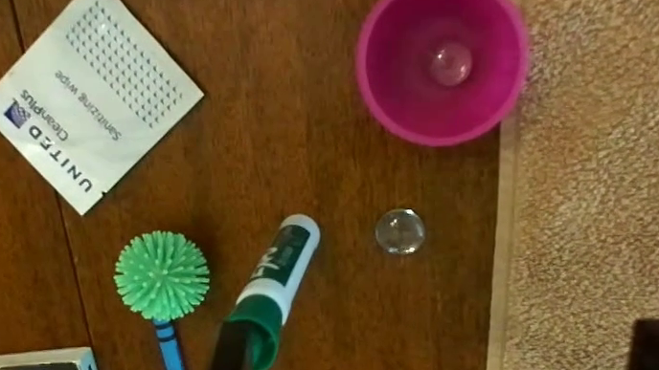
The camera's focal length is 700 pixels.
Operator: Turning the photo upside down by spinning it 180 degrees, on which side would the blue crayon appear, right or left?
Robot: right
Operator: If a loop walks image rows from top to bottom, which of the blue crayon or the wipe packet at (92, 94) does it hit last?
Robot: the blue crayon
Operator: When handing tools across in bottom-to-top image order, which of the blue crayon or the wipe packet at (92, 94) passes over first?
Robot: the blue crayon
